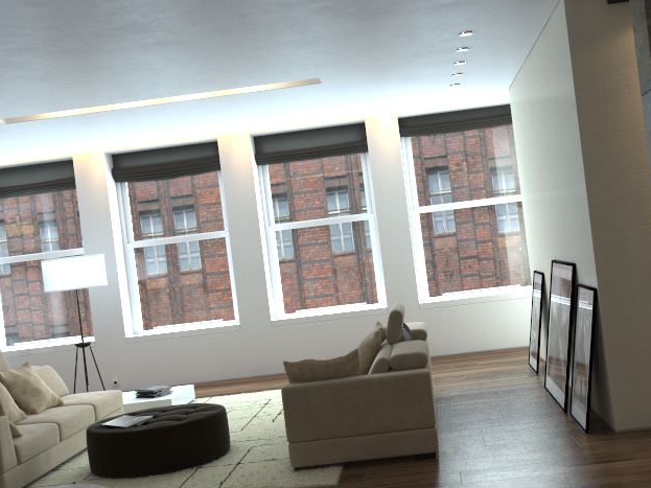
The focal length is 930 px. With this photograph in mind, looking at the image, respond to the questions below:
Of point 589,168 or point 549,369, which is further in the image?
point 549,369

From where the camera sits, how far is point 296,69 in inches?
307

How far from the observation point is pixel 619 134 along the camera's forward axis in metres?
6.19

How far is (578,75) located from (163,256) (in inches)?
277

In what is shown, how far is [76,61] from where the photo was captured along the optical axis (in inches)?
261

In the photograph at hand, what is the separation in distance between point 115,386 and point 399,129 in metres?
4.79

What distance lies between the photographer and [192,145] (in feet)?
39.0

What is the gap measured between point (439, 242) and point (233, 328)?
2783mm

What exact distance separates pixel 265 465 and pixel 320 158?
5862 millimetres

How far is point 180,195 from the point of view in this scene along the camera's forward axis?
472 inches

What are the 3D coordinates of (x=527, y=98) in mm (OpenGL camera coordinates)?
(1919, 1382, -8732)

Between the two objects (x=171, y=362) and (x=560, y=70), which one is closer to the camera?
(x=560, y=70)

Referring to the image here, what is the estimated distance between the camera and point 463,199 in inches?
457

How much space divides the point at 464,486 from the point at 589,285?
193 centimetres

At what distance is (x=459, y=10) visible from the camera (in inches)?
251

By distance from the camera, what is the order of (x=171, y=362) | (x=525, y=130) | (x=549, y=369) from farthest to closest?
1. (x=171, y=362)
2. (x=525, y=130)
3. (x=549, y=369)

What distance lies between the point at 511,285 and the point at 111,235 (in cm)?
503

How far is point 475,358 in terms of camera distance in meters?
10.7

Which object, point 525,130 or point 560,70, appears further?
point 525,130

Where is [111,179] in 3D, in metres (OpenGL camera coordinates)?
(-2.70, 0.82, -11.88)

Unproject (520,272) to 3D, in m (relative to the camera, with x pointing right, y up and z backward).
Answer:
(2.45, -0.35, -11.51)

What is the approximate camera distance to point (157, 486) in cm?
631

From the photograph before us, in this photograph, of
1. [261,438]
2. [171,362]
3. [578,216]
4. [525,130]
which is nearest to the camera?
[578,216]
